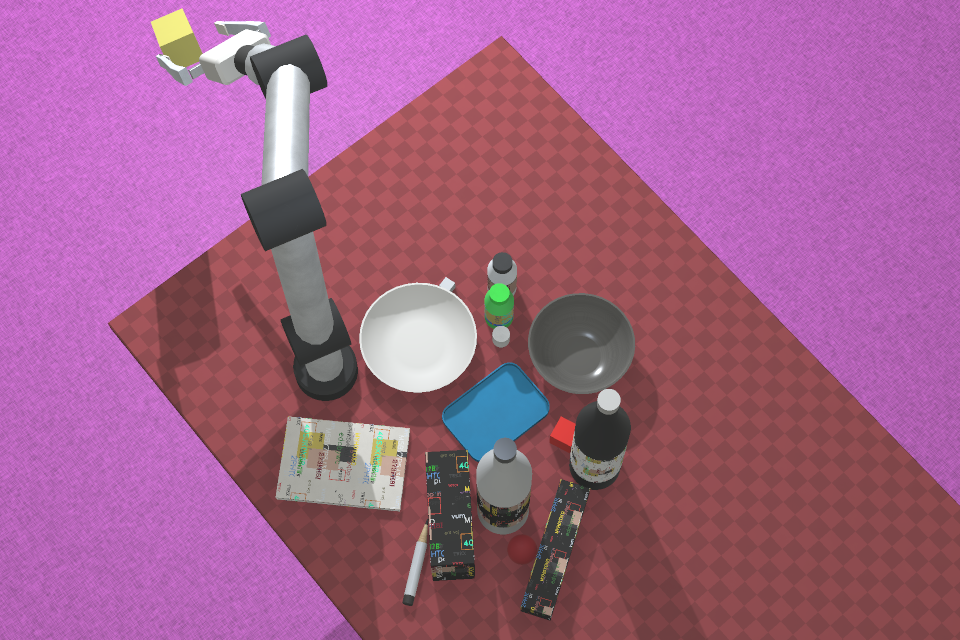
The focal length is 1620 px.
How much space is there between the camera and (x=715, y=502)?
2.374 metres

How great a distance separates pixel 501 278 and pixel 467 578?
446 mm

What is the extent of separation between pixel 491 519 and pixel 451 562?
0.092 m

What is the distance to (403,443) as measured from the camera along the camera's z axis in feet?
7.866

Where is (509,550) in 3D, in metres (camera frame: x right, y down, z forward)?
(0.042, 0.330, 2.315)

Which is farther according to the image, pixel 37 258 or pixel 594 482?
pixel 37 258

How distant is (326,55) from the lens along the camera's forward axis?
3.425 metres

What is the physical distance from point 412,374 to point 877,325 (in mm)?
1164

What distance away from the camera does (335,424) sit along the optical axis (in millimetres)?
2409

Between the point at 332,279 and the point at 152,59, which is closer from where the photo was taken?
the point at 332,279

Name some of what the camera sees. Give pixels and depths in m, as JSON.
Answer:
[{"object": "bottle", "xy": [499, 306], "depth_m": 2.404}]

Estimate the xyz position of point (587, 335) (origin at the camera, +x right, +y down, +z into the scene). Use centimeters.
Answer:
(16.4, 2.4, 246.6)

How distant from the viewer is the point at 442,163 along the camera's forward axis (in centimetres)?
258.0

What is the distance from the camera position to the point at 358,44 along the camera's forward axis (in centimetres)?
343.5

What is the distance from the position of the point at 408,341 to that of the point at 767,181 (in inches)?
44.97

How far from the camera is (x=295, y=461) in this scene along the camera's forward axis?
2.388m

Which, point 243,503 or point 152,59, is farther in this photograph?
point 152,59

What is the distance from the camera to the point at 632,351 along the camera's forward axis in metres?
2.398
